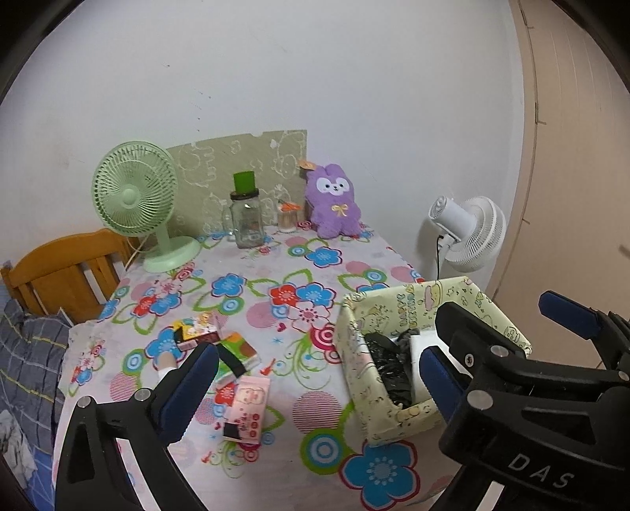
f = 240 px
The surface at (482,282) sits 116.5 cm from the camera.
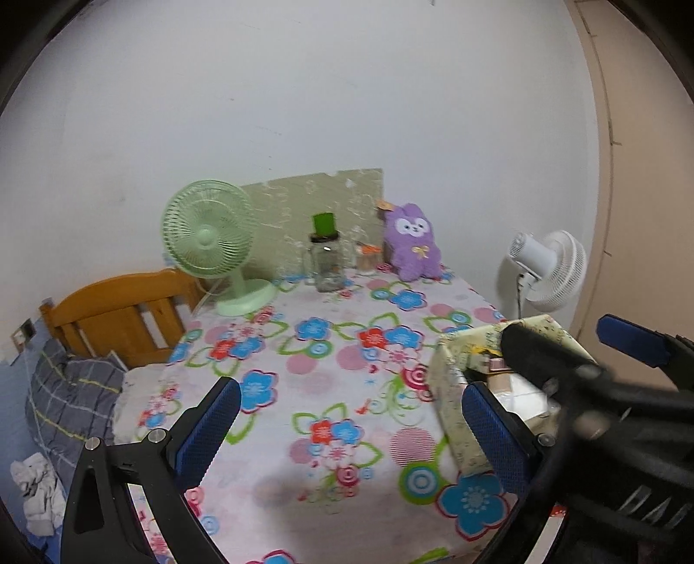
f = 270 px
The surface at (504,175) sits 71.5 cm from the camera.
